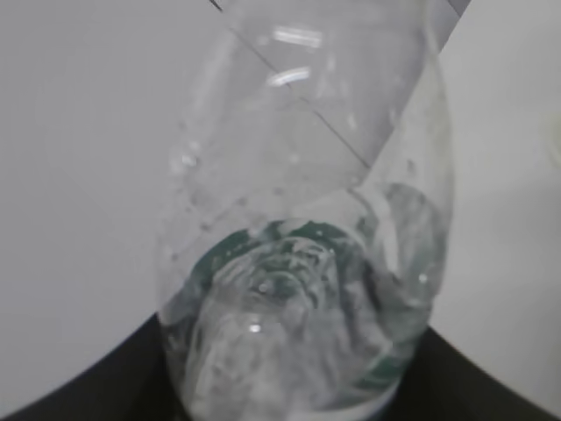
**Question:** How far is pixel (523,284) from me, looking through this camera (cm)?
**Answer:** about 26.0 cm

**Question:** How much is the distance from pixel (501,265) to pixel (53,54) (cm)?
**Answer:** about 38.8 cm

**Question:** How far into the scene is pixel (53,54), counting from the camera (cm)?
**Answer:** about 37.4 cm

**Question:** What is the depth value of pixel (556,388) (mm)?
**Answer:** about 207 mm

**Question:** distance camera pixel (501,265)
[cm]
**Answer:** about 28.2 cm

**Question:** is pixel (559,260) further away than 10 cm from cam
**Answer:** yes

